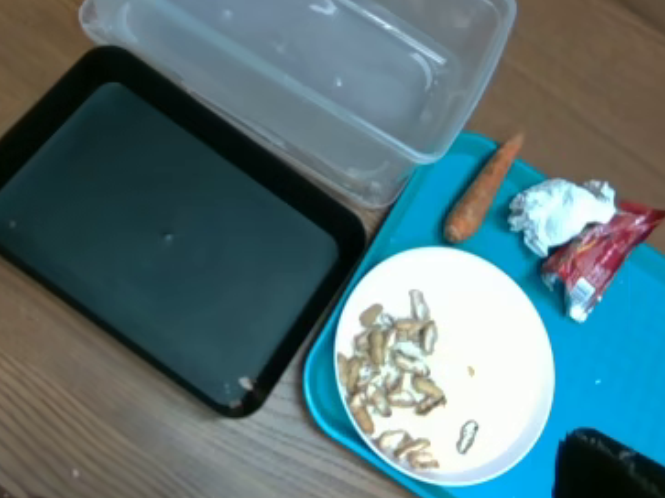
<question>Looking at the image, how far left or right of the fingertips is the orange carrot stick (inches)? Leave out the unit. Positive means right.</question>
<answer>+6.4</answer>
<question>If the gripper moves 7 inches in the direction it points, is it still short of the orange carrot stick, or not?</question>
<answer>yes</answer>
